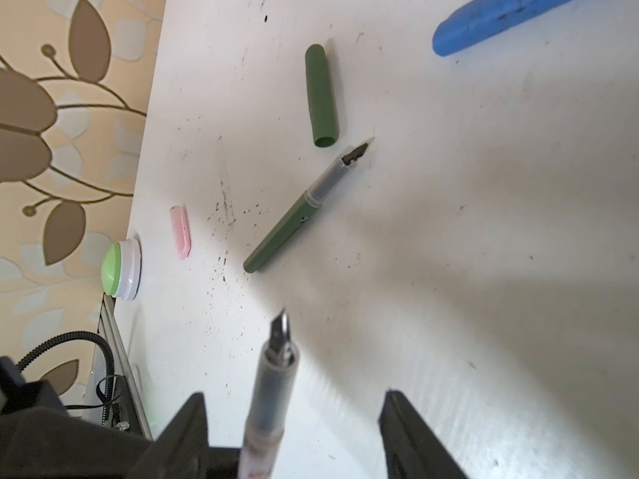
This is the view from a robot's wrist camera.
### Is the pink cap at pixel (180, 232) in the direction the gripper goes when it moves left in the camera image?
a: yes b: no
a

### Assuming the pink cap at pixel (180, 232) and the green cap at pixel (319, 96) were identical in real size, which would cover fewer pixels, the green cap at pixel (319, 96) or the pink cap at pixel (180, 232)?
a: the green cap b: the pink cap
b

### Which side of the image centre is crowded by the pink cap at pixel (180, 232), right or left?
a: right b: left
b

